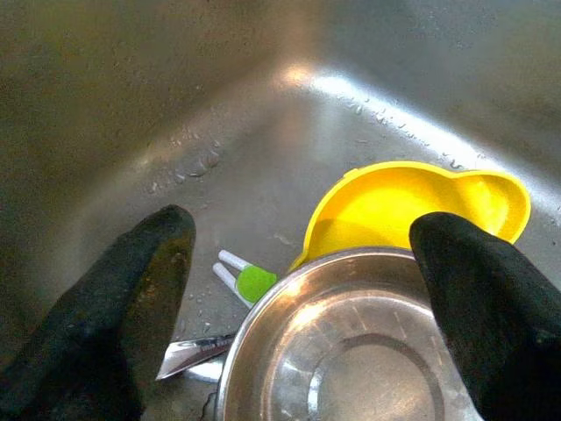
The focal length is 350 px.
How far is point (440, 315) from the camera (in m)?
0.086
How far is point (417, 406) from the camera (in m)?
0.181
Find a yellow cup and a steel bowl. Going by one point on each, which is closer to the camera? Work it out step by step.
Yellow cup: pixel (412, 206), depth ~ 22.1 cm
Steel bowl: pixel (351, 352), depth ~ 19.3 cm
Comparison: 19.3 < 22.1
Answer: steel bowl
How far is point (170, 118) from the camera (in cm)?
26.9
